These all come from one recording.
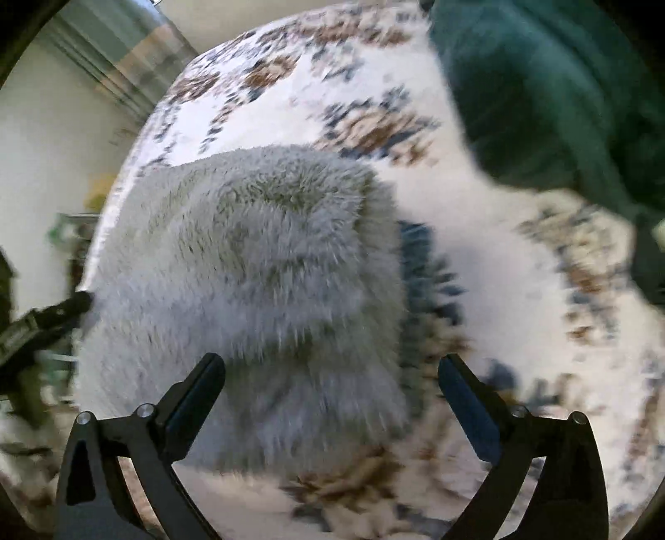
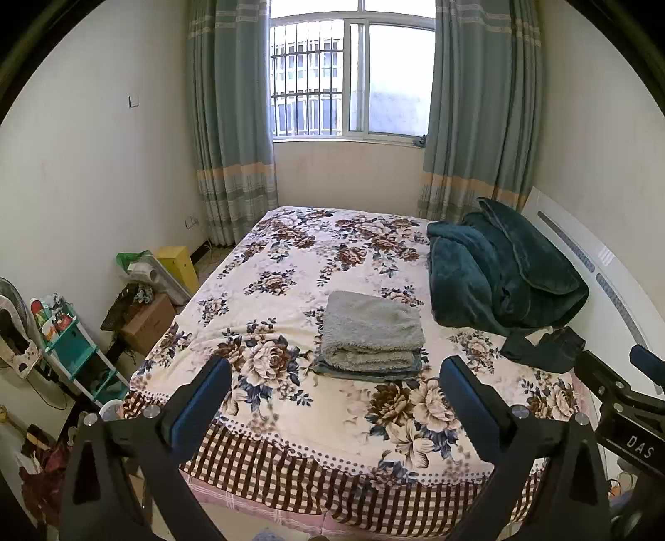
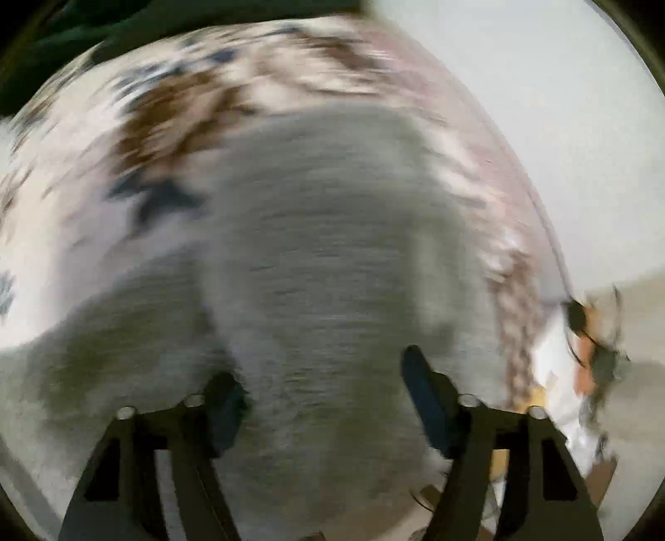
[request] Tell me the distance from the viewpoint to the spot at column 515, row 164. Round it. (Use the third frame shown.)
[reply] Close to 12 in.
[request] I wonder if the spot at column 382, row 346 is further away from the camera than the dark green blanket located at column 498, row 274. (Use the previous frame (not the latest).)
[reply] no
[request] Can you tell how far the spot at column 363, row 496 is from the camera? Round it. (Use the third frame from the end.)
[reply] I'd estimate 11 in.
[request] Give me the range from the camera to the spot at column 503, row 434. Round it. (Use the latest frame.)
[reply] About 2 in from the camera.
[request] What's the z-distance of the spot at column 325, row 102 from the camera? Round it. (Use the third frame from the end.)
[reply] Approximately 18 in.
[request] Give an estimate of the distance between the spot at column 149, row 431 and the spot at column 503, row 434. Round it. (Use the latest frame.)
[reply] It's about 4 in.
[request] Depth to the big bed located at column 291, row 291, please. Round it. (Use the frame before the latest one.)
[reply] Roughly 42 in.
